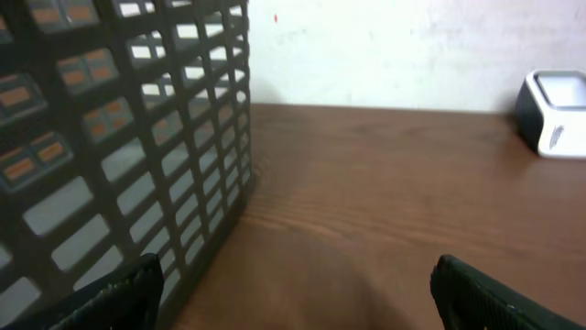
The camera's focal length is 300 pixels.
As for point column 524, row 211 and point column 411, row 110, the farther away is point column 411, row 110.
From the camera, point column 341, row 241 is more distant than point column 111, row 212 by seventeen centimetres.
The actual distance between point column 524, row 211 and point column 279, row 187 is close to twenty-nine centimetres.
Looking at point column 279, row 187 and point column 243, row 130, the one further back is point column 279, row 187.
